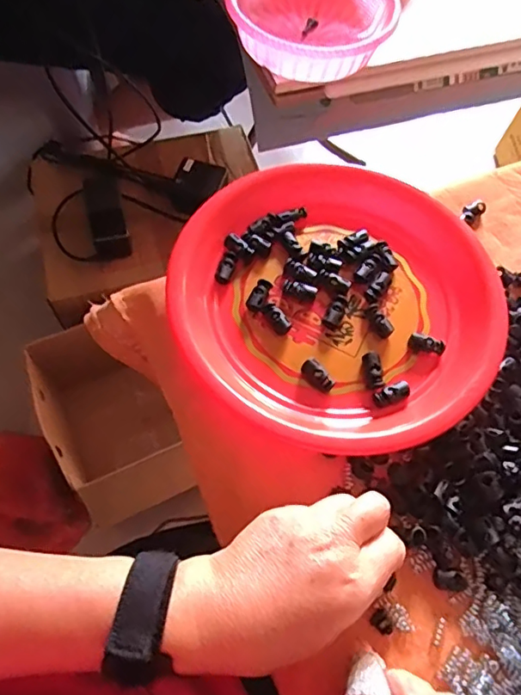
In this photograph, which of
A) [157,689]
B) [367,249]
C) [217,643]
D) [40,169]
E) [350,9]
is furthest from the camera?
[40,169]

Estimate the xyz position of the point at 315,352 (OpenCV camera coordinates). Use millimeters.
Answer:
(43, 4, 414)

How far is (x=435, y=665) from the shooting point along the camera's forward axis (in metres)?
0.34

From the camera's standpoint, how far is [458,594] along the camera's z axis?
1.176 ft

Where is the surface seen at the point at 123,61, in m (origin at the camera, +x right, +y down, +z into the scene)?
(-0.285, -0.593, 1.111)

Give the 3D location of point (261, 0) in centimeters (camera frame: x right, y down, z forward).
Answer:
(0.1, -38.2, 59.0)

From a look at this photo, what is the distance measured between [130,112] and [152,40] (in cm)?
26.0

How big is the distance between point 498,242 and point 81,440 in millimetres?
712

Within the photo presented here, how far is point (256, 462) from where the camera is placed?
1.255ft

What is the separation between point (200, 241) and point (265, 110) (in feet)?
1.00

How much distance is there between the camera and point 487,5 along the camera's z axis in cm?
104.4

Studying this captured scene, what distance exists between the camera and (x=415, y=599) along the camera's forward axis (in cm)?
35.6

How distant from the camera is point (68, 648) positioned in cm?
27.2

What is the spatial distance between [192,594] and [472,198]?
440 mm

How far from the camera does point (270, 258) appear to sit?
0.45 metres

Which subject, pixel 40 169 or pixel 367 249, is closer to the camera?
pixel 367 249

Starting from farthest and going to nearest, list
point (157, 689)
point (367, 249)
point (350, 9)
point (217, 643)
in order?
point (350, 9) > point (367, 249) > point (157, 689) > point (217, 643)

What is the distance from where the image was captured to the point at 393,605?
35.0 cm

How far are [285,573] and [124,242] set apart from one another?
61.6 cm

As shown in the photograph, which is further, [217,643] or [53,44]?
[53,44]

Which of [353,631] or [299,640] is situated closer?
[299,640]

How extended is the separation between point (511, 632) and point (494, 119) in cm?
113.5

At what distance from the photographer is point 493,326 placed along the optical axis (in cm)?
41.2
